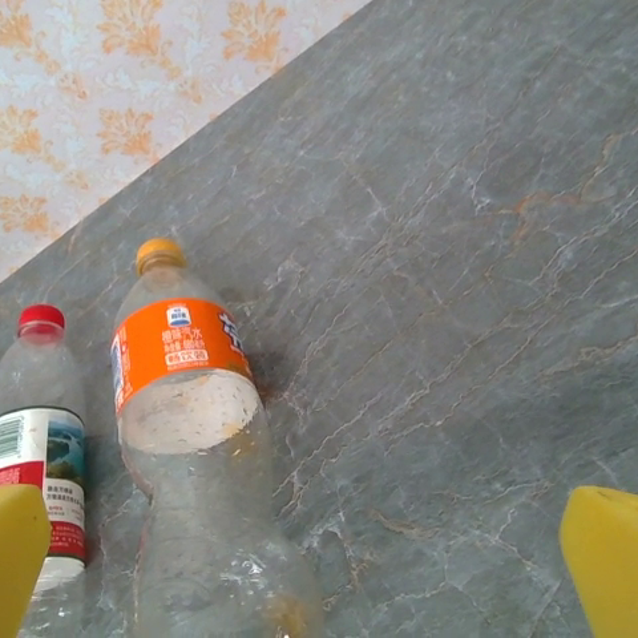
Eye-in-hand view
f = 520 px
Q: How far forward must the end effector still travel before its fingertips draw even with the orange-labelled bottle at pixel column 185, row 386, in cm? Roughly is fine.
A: ~12 cm
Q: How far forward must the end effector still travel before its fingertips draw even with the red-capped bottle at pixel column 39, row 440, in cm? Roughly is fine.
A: ~17 cm
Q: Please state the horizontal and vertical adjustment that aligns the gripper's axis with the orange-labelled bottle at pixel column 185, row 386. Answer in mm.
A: 53 mm to the left, 57 mm down
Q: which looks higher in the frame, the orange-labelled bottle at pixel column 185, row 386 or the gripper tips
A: the orange-labelled bottle at pixel column 185, row 386
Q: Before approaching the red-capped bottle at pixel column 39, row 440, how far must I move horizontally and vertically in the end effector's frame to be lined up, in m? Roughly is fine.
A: 0.16 m to the left, 0.13 m down
